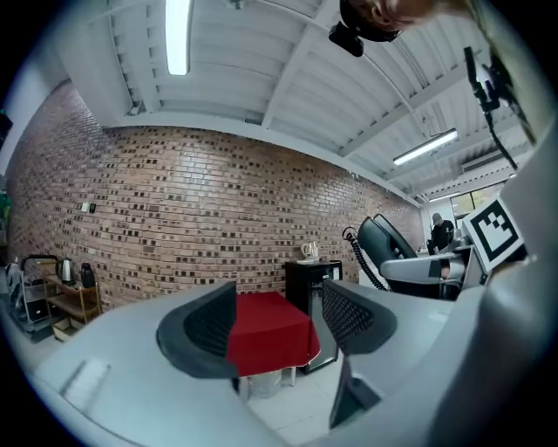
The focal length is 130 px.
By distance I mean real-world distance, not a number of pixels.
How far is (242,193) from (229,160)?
1.557 feet

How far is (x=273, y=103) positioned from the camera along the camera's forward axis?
1.452 meters

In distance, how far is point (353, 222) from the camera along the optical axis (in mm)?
2120

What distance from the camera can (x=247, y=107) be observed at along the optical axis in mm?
1604

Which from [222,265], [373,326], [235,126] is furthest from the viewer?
[235,126]

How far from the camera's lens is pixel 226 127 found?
1573 millimetres

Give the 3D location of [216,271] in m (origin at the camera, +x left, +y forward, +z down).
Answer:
(0.611, 1.131, 0.495)

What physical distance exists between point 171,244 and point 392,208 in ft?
14.997

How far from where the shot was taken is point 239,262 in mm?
1243

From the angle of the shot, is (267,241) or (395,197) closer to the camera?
(267,241)

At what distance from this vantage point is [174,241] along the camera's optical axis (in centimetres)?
102.5

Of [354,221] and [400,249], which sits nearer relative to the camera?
[400,249]

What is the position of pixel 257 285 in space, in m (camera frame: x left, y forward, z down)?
(0.240, 1.255, 0.688)

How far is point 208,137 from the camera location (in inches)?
56.28

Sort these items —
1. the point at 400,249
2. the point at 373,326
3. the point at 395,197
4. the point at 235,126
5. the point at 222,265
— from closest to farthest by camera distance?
the point at 373,326, the point at 400,249, the point at 222,265, the point at 235,126, the point at 395,197

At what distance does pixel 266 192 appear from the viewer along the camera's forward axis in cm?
157.1

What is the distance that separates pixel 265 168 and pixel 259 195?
16.82 inches

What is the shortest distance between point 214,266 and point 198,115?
2057 mm

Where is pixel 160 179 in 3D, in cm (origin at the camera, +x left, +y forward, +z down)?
(127.1, 107.7, -42.0)

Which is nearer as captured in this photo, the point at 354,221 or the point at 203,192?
the point at 203,192

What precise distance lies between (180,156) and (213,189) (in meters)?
0.595

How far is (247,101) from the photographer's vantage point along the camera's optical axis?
1514 mm

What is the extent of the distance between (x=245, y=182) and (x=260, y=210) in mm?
378
